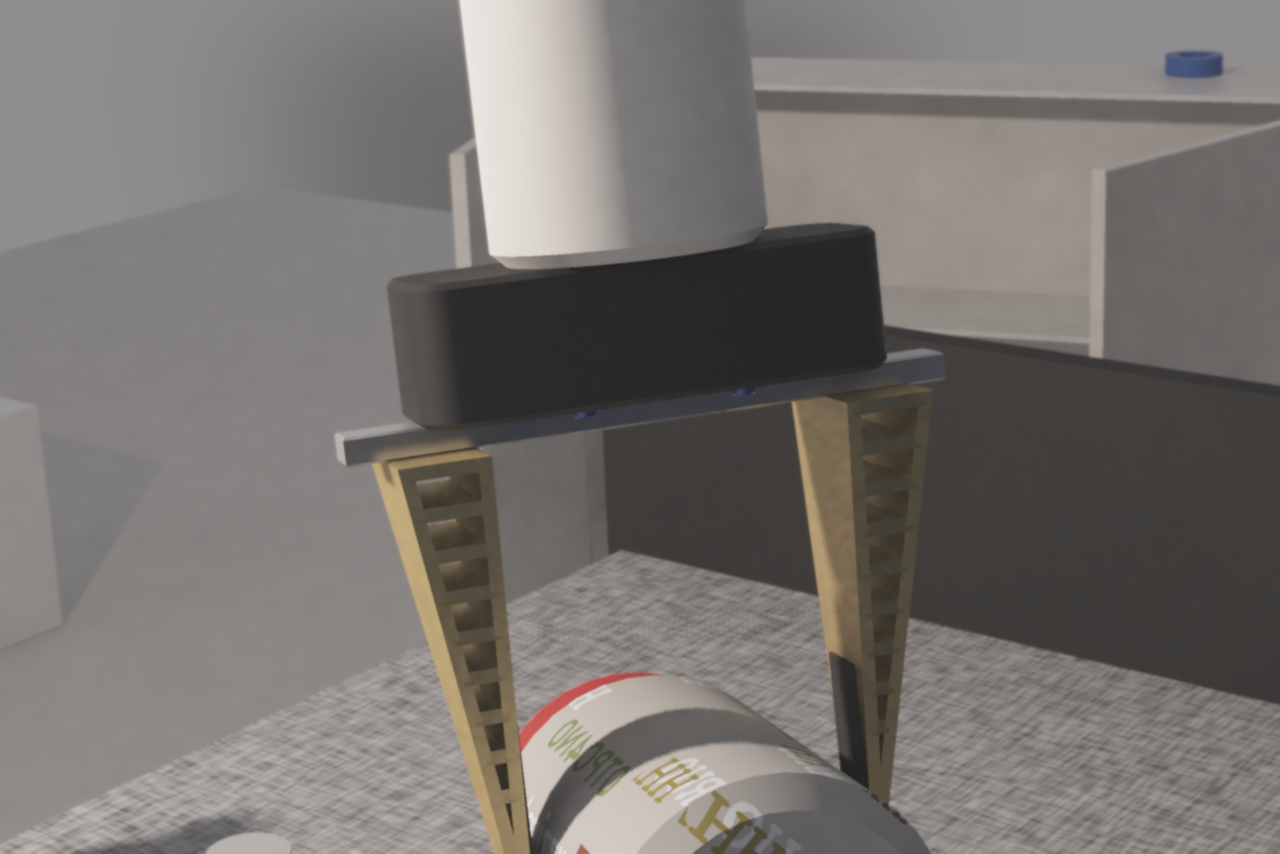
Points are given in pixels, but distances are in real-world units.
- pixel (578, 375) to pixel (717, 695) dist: 98mm
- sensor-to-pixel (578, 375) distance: 497mm
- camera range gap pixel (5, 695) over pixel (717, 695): 3072mm
